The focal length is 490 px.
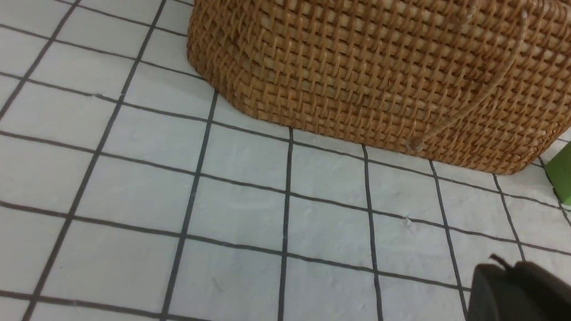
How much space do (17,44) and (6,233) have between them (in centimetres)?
13.1

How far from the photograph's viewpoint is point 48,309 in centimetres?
19.3

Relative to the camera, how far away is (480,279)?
0.105 m

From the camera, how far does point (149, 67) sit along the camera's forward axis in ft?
1.025

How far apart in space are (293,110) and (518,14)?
0.429 feet

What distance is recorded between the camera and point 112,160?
0.830 feet

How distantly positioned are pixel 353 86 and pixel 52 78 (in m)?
0.166

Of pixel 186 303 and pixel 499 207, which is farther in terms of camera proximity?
pixel 499 207

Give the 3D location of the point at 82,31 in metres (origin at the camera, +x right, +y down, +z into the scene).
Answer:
(-0.126, -0.080, 0.318)

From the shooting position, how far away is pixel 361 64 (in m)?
0.269

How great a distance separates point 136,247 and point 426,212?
169mm

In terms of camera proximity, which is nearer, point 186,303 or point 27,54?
point 186,303

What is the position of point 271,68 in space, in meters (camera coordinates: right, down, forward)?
(-0.007, -0.051, 0.274)

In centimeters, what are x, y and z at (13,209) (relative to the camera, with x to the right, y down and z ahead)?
(-11.6, 2.1, 21.9)

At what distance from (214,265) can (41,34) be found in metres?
0.183

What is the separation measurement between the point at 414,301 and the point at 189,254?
0.376 feet

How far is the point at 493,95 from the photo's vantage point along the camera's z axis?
0.919 feet

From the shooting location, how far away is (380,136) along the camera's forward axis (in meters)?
0.310

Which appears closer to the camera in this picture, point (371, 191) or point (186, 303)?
point (186, 303)

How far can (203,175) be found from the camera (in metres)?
0.264

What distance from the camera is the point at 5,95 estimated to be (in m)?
0.263
